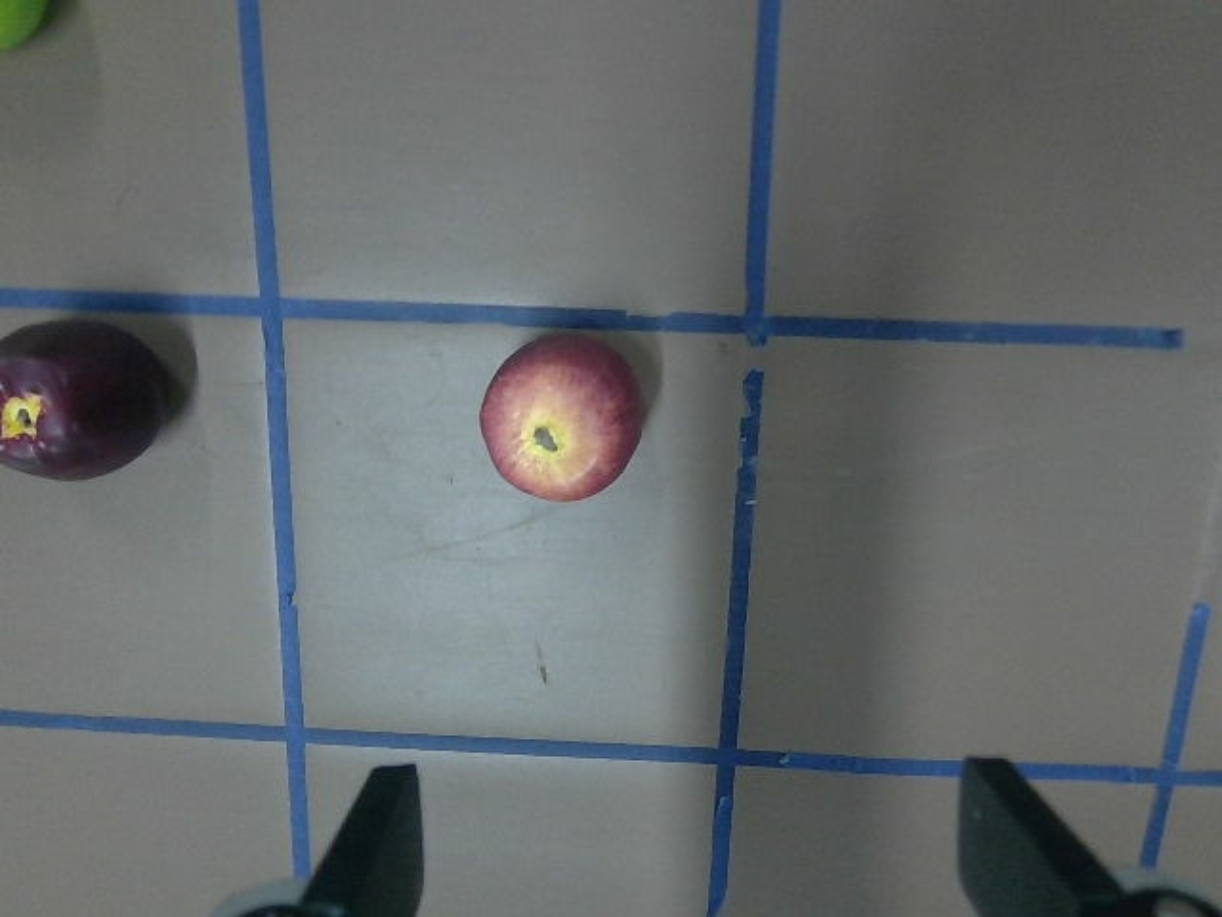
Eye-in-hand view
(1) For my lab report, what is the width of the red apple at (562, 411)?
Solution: It measures about 2.8 inches.
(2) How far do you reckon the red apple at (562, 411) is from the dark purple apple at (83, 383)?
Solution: approx 8.3 inches
